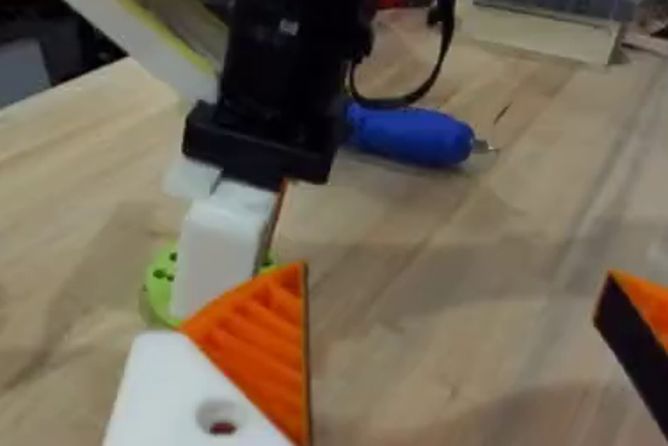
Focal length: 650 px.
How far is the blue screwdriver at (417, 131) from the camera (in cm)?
55.5
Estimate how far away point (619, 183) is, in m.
0.56
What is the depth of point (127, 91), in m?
0.69
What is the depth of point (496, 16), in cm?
80.5
